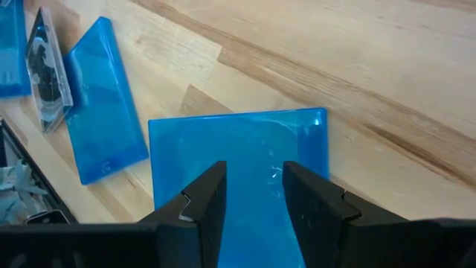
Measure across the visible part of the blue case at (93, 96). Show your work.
Physical size ≈ 16.9 cm
Endpoints: (78, 41), (115, 171)
Apparent size = sqrt((115 - 78)^2 + (171 - 41)^2) = 135 px
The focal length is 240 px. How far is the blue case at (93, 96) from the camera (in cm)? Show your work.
Distance from the camera = focal length * physical size / apparent size = 240 * 16.9 / 135 = 30.0 cm
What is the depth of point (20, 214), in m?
2.397
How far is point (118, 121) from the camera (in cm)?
27.4
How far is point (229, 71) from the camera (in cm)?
20.1
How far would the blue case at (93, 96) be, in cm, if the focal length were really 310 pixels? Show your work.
Distance from the camera = focal length * physical size / apparent size = 310 * 16.9 / 135 = 38.8 cm
